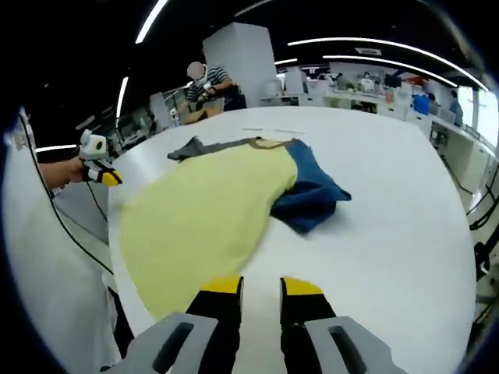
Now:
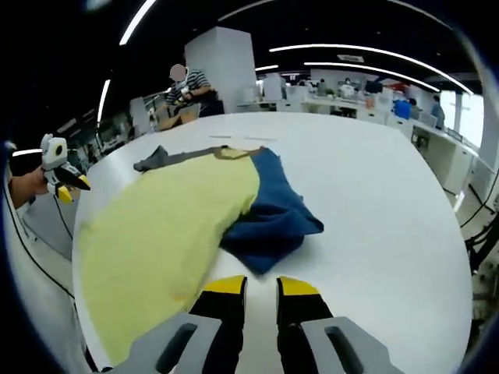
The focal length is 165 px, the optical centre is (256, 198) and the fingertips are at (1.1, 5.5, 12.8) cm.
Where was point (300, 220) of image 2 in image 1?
[333, 191]
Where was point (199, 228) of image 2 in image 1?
[248, 204]
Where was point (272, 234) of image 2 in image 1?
[313, 202]
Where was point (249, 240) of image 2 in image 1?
[294, 209]
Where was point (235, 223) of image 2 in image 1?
[282, 196]
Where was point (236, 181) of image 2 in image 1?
[275, 166]
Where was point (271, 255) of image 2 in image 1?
[313, 218]
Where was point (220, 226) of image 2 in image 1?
[269, 200]
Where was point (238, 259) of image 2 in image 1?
[286, 224]
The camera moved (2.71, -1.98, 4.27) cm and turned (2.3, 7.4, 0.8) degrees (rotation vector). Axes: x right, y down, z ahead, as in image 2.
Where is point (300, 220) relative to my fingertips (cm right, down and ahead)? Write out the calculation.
In image 1: (333, 191)
Lens distortion: too large to triangulate
Depth ≈ 13.5 cm
Right of the camera = (x − centre x) × depth ÷ focal length = (300 − 256) × 13.5 ÷ 165 = 3.6 cm
Down from the camera = (y − centre y) × depth ÷ focal length = (220 − 198) × 13.5 ÷ 165 = 1.8 cm
Offset = (right, down, depth) − fingertips = (3.6, 1.8, 13.5) − (1.1, 5.5, 12.8) = (2.5, -3.7, 0.7) cm
Is that point where the fingertips would close? no
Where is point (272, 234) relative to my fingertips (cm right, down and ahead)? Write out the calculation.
In image 1: (313, 202)
Lens distortion: small
Corrected for the turn = (313, 202) rotated by (-2.3, -7.4, -0.8) degrees = (290, 208)
Shift in y = 208 − 234 = -26 px
Pixels from centre = 208 − 198 = 10 px
Depth = (focal length × move down − pixels from centre × move ahead) ÷ shift = (165 × (-1.98) − 10 × 4.27) ÷ (-26) = (-326.7 − 42.7) ÷ (-26) = -369.4 ÷ (-26) = 14.2 cm
Right of the camera = (x − centre x) × depth ÷ focal length = (272 − 256) × 14.2 ÷ 165 = 1.4 cm
Down from the camera = (y − centre y) × depth ÷ focal length = (234 − 198) × 14.2 ÷ 165 = 3.1 cm
Offset = (right, down, depth) − fingertips = (1.4, 3.1, 14.2) − (1.1, 5.5, 12.8) = (0.3, -2.4, 1.4) cm
Is that point where the fingertips would close? no
